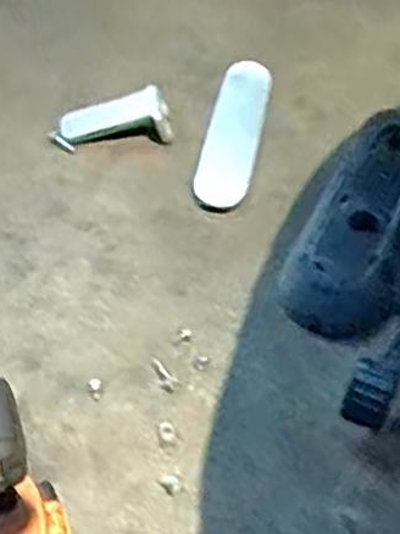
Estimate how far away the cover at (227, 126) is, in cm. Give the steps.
Endpoints: (254, 61), (214, 209)
True span ≈ 16.4 cm
Apparent span = √((254 - 214)² + (209 - 61)²) = 153 px
Focal length ≈ 750 px
Depth = focal length × true span / apparent span = 750 × 16.4 / 153 = 80.4 cm
